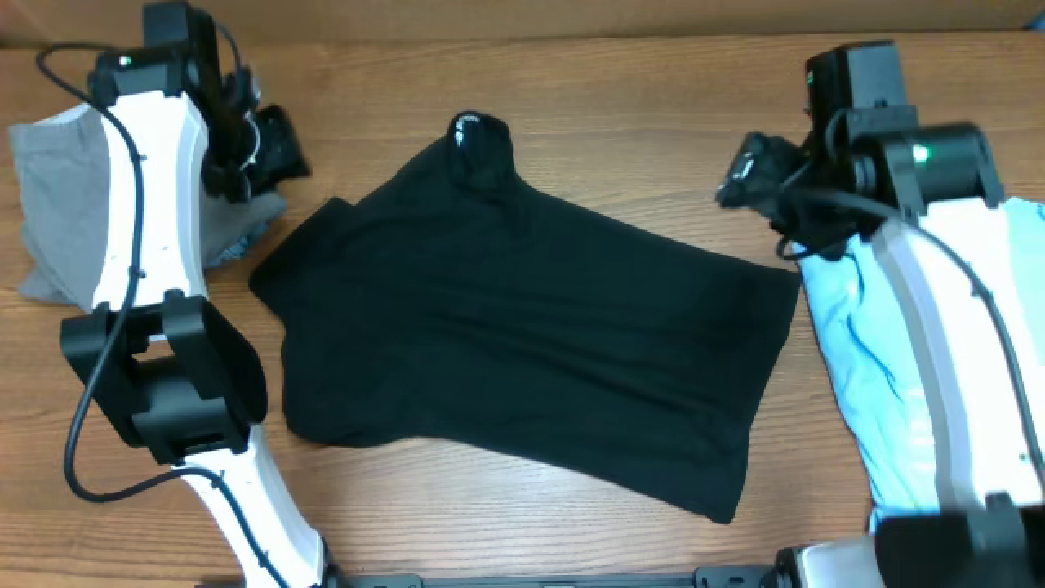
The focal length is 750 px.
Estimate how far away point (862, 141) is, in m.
0.476
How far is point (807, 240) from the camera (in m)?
0.645
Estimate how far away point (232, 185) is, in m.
0.745
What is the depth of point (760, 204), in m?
0.633
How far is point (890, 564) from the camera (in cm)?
48.0
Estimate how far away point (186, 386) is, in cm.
51.9
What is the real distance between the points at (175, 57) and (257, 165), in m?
0.171
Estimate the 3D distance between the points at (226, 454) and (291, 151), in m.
0.320
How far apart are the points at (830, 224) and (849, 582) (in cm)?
28.3
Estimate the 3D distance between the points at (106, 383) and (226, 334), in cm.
7.9
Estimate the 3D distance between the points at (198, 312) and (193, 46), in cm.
25.0
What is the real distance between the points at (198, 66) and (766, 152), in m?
0.467
